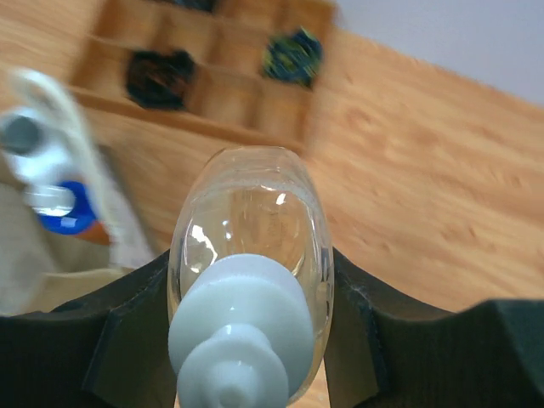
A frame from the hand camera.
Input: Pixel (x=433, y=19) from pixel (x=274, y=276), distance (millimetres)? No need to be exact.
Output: Approx. 564 millimeters
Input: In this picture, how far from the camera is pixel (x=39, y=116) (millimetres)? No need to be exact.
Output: Approx. 304 millimeters
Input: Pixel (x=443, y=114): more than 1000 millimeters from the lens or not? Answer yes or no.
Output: No
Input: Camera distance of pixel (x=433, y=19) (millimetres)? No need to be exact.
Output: Approx. 495 millimeters
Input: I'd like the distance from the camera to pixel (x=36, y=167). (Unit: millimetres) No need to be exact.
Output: Approx. 308 millimeters
